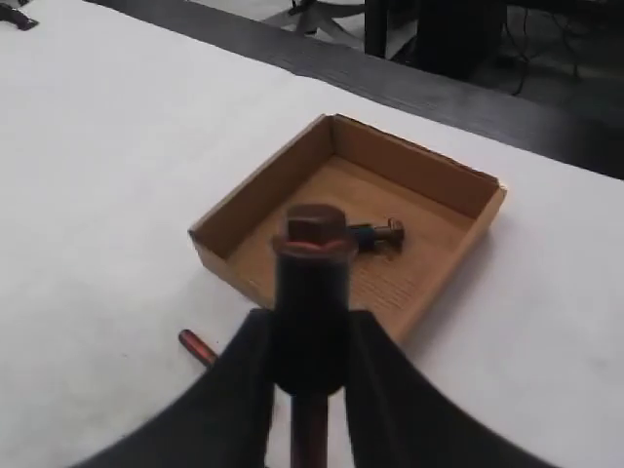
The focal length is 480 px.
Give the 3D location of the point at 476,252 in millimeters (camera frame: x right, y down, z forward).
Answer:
(116, 28, 342)

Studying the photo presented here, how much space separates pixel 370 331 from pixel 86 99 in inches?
19.20

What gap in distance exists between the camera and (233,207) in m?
0.341

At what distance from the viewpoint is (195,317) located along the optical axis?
1.054ft

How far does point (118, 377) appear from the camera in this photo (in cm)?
29.8

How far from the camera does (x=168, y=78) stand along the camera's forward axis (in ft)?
1.690

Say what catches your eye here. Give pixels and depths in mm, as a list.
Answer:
- open brown cardboard box (254, 204): 358 mm

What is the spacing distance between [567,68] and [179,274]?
1737 millimetres

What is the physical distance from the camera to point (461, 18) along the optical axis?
4.887 ft

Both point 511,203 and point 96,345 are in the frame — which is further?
point 511,203

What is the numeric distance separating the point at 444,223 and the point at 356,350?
0.273m

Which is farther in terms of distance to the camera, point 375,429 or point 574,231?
point 574,231

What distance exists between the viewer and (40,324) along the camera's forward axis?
326mm

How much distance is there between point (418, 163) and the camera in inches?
14.27

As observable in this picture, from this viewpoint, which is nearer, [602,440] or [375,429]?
[375,429]

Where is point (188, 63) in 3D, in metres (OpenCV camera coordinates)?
(-0.138, -0.165, 0.532)

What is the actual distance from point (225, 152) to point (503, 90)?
143.8cm

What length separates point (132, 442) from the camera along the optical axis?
0.065m
